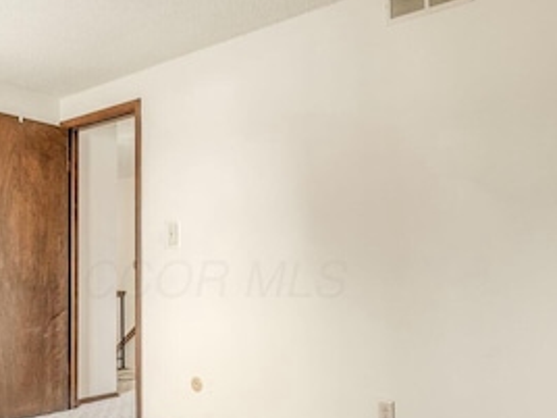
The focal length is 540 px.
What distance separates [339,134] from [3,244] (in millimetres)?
2437

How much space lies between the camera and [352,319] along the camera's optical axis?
2.69 meters

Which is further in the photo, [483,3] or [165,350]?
[165,350]

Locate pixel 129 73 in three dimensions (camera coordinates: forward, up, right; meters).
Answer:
(3.81, 0.91, -1.05)

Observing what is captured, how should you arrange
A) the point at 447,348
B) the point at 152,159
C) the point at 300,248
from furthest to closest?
the point at 152,159
the point at 300,248
the point at 447,348

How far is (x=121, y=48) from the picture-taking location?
3.38 m

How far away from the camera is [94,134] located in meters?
4.44

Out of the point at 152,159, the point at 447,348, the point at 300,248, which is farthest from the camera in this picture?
the point at 152,159

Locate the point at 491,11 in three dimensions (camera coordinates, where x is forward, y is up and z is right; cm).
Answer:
(254, 80, 87)

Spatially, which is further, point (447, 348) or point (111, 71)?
point (111, 71)

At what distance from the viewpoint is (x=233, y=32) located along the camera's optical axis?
10.7ft

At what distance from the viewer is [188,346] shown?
327cm

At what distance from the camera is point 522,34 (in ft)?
8.05

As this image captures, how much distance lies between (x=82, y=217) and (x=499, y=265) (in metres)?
3.09

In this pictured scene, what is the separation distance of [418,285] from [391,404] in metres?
0.57

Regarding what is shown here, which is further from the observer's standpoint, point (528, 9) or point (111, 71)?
point (111, 71)

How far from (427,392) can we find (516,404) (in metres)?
0.36

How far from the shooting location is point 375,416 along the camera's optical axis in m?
2.56

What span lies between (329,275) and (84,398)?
8.24ft

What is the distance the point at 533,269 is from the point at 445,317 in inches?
15.4

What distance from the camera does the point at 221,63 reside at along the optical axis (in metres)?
3.36

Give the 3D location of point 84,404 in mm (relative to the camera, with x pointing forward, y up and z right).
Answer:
(3999, -1555, -1552)

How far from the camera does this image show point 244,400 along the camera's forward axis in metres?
2.99
